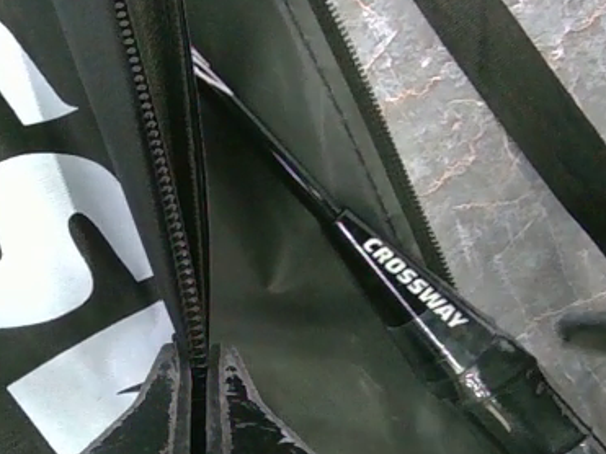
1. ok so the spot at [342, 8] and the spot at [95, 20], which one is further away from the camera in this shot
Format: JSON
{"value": "spot at [342, 8]"}
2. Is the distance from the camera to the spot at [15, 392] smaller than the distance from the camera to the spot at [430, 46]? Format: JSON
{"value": true}
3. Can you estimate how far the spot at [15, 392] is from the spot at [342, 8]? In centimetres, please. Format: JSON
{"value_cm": 13.6}
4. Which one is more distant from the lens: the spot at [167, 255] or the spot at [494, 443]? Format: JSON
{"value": "spot at [494, 443]"}
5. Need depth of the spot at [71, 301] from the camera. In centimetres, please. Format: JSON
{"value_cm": 16.9}
